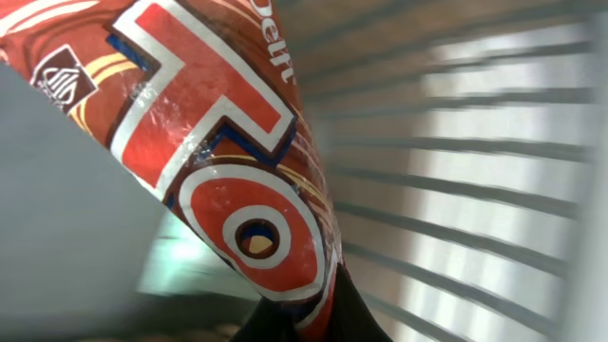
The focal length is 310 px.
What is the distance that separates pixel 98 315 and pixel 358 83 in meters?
0.29

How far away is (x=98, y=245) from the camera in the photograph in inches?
9.69

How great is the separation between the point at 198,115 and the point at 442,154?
230mm

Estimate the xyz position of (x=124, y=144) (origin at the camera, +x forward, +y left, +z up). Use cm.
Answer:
(6.0, 3.6, 0.5)

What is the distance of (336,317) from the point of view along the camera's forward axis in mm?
61

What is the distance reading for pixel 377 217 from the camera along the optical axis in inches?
10.76

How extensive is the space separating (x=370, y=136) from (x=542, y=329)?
187mm

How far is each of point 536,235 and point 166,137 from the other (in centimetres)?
23.1

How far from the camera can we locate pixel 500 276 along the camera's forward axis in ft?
0.69

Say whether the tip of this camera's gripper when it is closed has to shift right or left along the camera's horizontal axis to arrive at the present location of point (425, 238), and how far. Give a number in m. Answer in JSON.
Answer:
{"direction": "right", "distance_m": 0.095}

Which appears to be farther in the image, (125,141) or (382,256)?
(382,256)

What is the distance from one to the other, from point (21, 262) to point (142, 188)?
9.3 cm

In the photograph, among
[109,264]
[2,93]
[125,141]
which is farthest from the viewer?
[109,264]

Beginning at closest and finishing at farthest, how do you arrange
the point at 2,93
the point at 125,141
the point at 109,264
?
the point at 125,141, the point at 2,93, the point at 109,264

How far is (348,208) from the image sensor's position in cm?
29.3

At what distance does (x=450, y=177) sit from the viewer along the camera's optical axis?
0.24 metres

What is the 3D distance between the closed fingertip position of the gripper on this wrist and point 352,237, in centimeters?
19.5

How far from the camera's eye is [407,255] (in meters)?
0.25

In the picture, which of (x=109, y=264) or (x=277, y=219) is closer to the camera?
(x=277, y=219)

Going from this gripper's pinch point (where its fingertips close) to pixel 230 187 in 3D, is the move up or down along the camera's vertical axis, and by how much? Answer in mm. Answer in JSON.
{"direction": "up", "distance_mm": 31}

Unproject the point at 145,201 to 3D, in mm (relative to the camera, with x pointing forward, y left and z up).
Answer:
(266, 139, -26)

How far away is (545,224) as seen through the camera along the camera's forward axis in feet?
0.66

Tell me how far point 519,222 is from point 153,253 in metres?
0.29

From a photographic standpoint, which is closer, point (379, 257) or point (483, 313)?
point (483, 313)

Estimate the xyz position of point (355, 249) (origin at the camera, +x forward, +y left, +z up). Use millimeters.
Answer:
(279, -45, -70)

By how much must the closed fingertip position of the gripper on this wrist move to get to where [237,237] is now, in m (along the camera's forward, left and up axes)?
(-0.033, 0.013, 0.021)

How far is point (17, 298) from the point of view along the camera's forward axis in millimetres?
217
